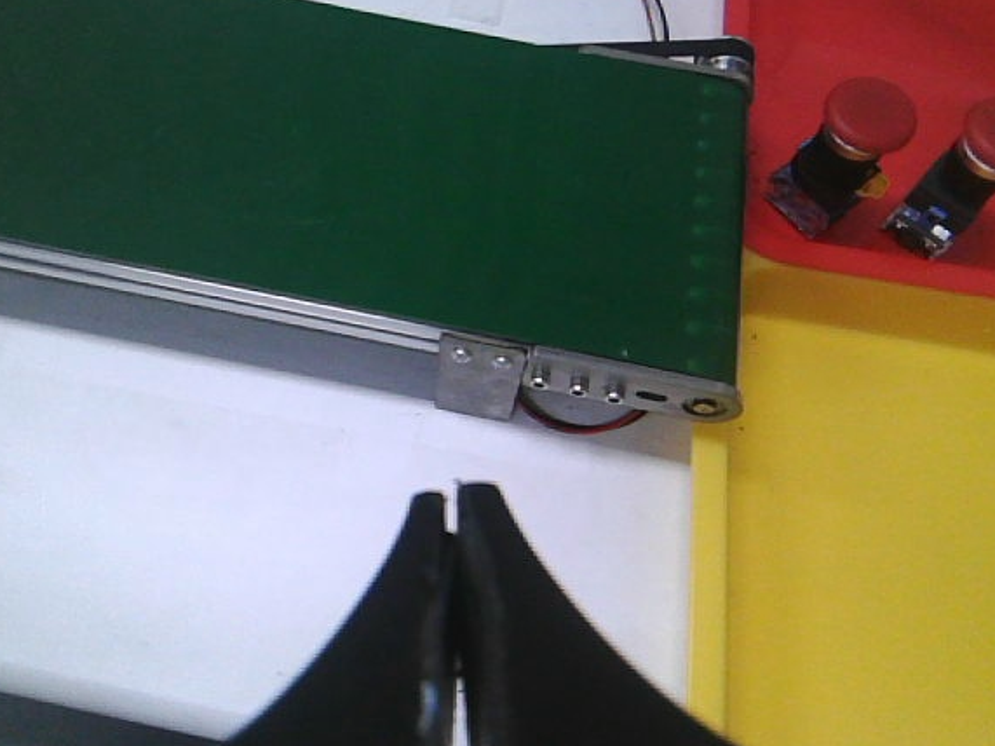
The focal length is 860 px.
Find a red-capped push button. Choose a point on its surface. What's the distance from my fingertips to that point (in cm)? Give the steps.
Where the fingertips would meet: at (469, 556), depth ≈ 11.7 cm
Red-capped push button: at (868, 114), depth ≈ 36.2 cm
Ahead = object depth - fingertip depth = 36.2 - 11.7 = 24.5 cm
Right of the fingertips ≈ 17.3 cm
Down from the fingertips ≈ -11.9 cm
Straight-line distance = √(ahead² + right² + down²) = √(24.5² + 17.3² + (-11.9)²) = 32.3 cm
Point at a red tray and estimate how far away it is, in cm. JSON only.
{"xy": [903, 2], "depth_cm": 50.1}
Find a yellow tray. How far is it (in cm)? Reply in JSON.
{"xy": [865, 537], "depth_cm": 36.0}
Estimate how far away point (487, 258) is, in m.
0.333
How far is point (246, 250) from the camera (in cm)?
32.9
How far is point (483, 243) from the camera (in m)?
0.337
